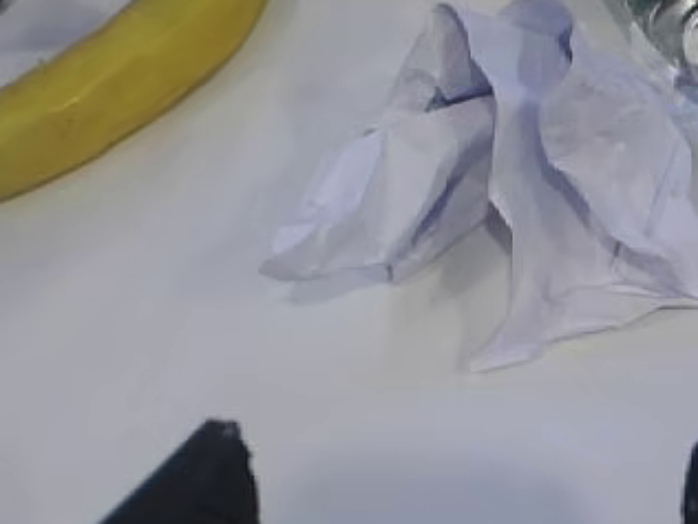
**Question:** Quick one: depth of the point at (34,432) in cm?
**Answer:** 40.2

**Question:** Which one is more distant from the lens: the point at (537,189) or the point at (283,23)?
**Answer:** point at (283,23)

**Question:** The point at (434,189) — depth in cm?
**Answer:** 36.7

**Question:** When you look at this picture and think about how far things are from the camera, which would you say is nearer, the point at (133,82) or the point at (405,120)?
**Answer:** point at (405,120)

